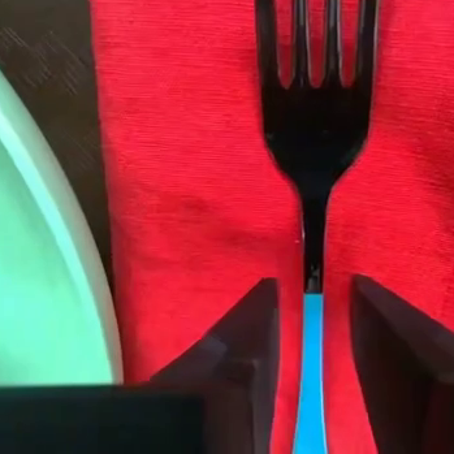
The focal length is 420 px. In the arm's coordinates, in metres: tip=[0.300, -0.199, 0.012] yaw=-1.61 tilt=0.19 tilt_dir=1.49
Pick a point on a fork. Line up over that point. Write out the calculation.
Fork: at (312, 103)
Spot straight below the gripper: (314, 280)
Offset right in the picture ≈ -0.002 m
Offset up in the picture ≈ 0.047 m
Picture right, in the arm's axes = (cos(yaw), sin(yaw)) = (cos(-1.61), sin(-1.61)) = (-0.039, -0.999)
Picture up, in the arm's axes = (-sin(yaw), cos(yaw)) = (0.999, -0.039)
Move = offset right * picture right + offset up * picture up = -0.002 * (-0.039, -0.999) + 0.047 * (0.999, -0.039) = (0.047, 0.000) m
New position = tip + move = (0.300, -0.199) + (0.047, 0.000) = (0.347, -0.199) m
Distance to move = sqrt(0.047^2 + 0.000^2) = 0.047 m
Already lined up (within 0.02 m)? 0.047 >= 0.02, so no
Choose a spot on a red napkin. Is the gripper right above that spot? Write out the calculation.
Red napkin: at (435, 155)
Spot straight below the gripper: (314, 280)
Offset right in the picture ≈ 0.027 m
Offset up in the picture ≈ 0.036 m
Picture right, in the arm's axes = (cos(yaw), sin(yaw)) = (cos(-1.61), sin(-1.61)) = (-0.039, -0.999)
Picture up, in the arm's axes = (-sin(yaw), cos(yaw)) = (0.999, -0.039)
Move = offset right * picture right + offset up * picture up = 0.027 * (-0.039, -0.999) + 0.036 * (0.999, -0.039) = (0.035, -0.028) m
New position = tip + move = (0.300, -0.199) + (0.035, -0.028) = (0.335, -0.227) m
Distance to move = sqrt(0.035^2 + (-0.028)^2) = 0.045 m
Lined up (within 0.02 m)? 0.045 >= 0.02, so no
